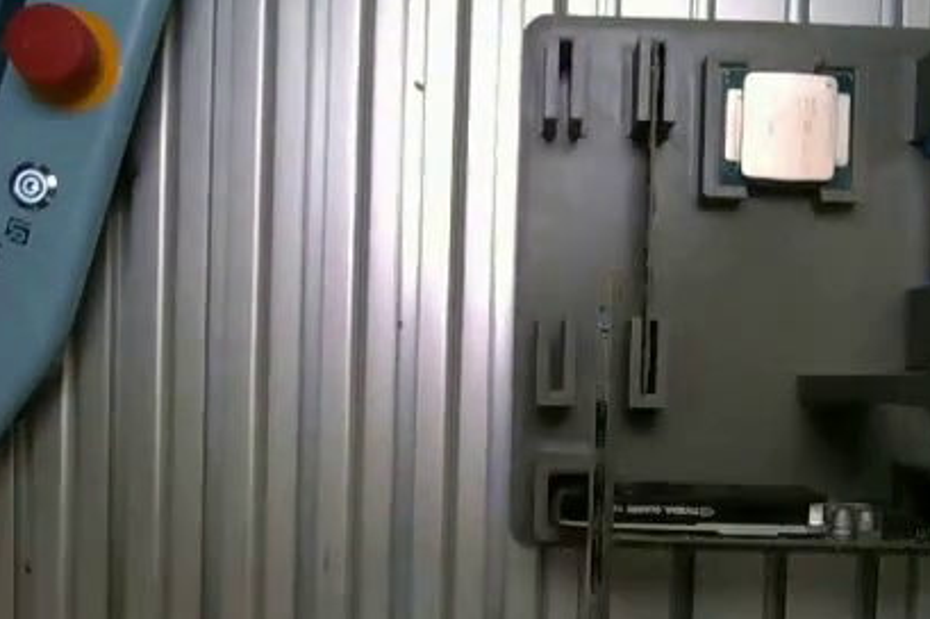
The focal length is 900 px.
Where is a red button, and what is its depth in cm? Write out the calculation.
Position in the image: (51, 46)
Opposite edges: (23, 78), (84, 24)
Size in the image = sqrt((84 - 23)^2 + (78 - 24)^2) = 81 px
Real size: about 2.9 cm
Depth = focal length * real size / size in the image = 900 * 2.9 / 81 = 32.2 cm
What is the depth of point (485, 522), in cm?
37.9
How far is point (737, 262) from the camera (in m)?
0.366
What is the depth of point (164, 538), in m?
0.376
